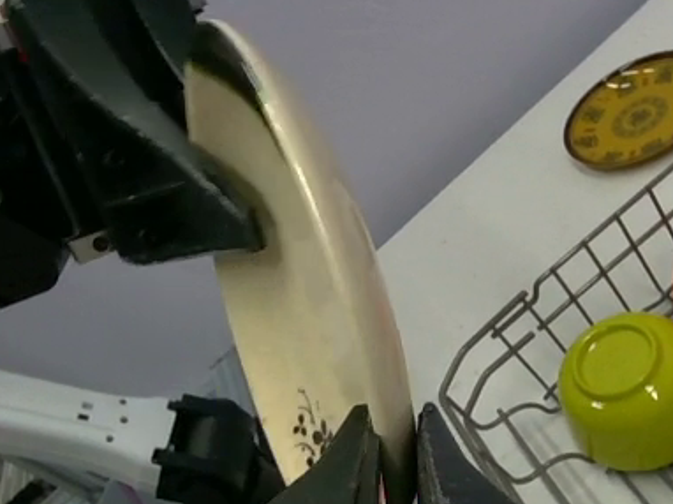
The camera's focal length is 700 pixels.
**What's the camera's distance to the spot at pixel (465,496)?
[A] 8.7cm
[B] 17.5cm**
A

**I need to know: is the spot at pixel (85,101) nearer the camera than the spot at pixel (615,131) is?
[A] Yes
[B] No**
A

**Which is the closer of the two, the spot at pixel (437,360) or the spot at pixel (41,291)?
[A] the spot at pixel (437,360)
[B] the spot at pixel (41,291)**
B

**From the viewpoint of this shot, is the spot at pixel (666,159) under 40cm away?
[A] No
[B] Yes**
A

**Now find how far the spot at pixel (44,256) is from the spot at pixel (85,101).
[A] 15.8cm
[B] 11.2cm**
A

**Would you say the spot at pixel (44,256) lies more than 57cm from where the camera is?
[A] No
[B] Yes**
A

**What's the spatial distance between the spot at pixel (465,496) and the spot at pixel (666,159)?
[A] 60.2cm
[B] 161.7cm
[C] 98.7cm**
A

